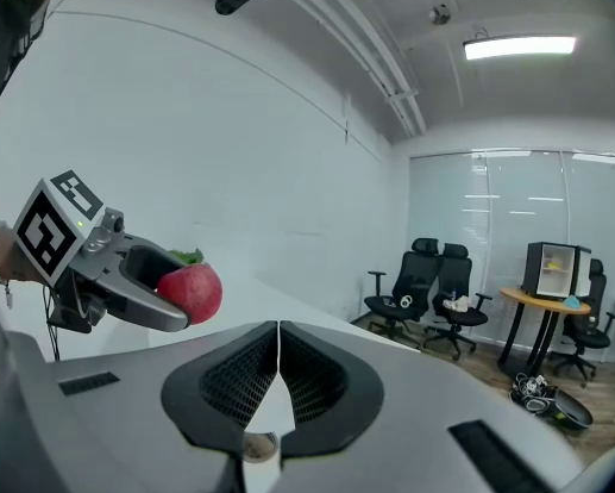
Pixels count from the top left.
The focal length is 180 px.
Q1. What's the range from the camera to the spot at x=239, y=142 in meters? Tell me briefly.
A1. Around 0.87 m.

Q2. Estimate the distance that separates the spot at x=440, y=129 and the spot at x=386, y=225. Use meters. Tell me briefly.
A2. It comes to 1.63 m.

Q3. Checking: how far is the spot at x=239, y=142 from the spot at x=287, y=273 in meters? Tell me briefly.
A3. I'd say 0.91 m.

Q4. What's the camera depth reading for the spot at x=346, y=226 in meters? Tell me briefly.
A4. Roughly 1.74 m from the viewpoint.

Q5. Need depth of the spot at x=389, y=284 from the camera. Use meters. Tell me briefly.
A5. It's 2.57 m away.

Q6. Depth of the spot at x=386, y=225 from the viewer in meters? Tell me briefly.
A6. Roughly 2.47 m.

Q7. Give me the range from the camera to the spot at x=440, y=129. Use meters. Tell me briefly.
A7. Roughly 1.97 m.

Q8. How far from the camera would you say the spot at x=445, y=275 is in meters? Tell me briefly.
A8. Somewhere near 1.90 m.

